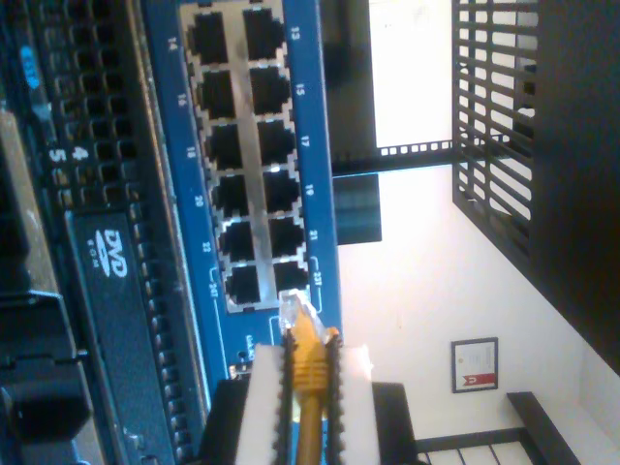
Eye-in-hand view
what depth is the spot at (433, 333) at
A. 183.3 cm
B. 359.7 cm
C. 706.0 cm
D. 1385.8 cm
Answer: B
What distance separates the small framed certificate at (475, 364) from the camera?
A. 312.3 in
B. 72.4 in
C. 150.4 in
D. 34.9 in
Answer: C
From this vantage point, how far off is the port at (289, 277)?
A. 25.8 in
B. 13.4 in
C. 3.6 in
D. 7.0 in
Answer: D
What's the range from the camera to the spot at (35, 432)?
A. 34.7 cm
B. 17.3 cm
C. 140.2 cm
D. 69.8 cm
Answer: B
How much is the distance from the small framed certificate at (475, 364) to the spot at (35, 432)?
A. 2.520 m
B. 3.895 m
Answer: B
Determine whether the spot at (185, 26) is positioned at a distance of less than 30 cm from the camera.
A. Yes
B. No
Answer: A
